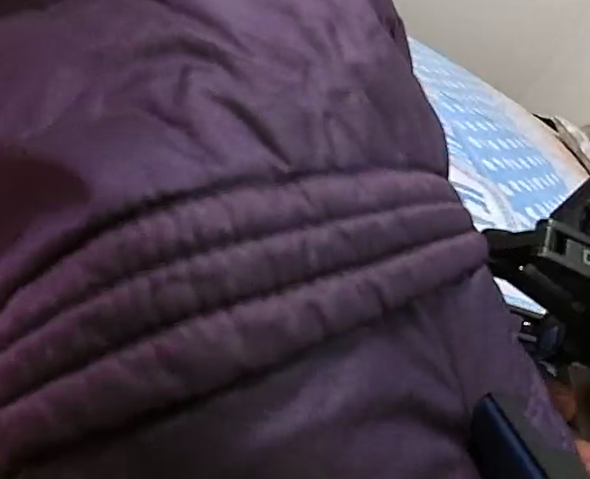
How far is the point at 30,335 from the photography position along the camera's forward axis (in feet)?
0.237

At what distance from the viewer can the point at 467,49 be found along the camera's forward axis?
7.295ft

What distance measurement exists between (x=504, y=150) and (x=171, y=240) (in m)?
1.063

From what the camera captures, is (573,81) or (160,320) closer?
(160,320)

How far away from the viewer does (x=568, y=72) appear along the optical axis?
219.0cm

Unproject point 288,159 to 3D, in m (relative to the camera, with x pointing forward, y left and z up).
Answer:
(0.083, 0.001, 0.013)

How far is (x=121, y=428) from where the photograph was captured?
0.070 meters

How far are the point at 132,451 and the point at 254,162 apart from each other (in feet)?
0.159

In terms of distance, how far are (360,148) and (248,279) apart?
0.112 feet

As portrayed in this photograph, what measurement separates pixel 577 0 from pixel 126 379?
2.698 meters

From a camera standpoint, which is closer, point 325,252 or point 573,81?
point 325,252

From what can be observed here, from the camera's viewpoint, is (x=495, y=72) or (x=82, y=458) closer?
(x=82, y=458)

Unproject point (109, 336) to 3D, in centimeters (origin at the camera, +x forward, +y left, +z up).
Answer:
(7.0, 2.7, -1.4)

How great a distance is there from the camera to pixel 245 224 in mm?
76

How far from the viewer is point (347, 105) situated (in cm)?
9.4

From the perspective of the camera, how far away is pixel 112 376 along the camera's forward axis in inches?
2.71

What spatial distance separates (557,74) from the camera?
2274mm

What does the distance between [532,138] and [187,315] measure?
1.421 m

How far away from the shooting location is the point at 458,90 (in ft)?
4.129

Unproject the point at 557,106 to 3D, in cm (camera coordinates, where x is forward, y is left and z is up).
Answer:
(220.8, -126.6, 65.4)

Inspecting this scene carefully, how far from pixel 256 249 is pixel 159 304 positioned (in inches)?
0.64
